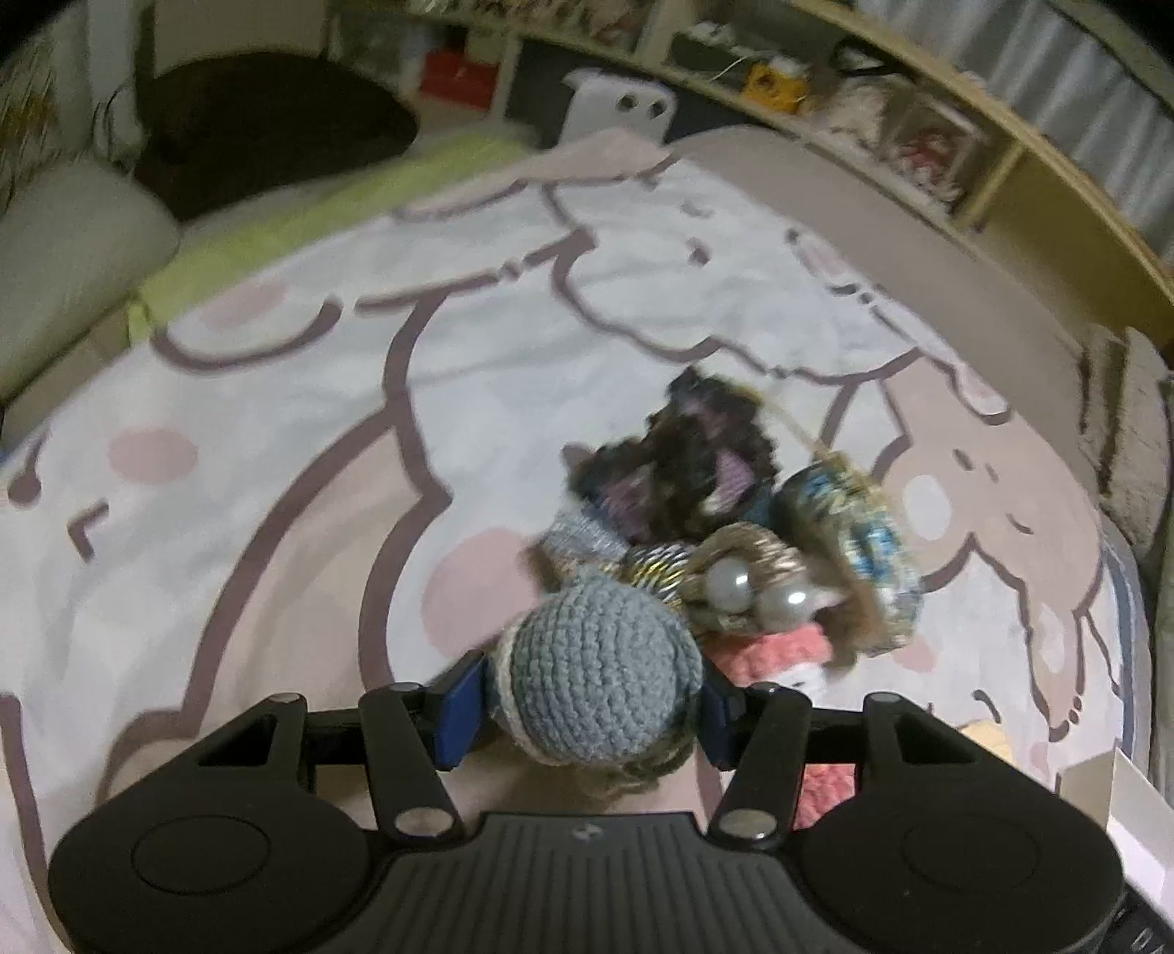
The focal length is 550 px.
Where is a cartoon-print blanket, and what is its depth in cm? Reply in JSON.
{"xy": [307, 492], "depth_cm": 19.9}
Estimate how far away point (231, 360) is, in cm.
21.1
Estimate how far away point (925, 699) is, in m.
0.255
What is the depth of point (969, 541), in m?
0.328
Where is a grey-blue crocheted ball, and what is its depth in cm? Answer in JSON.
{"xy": [605, 671], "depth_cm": 11.9}
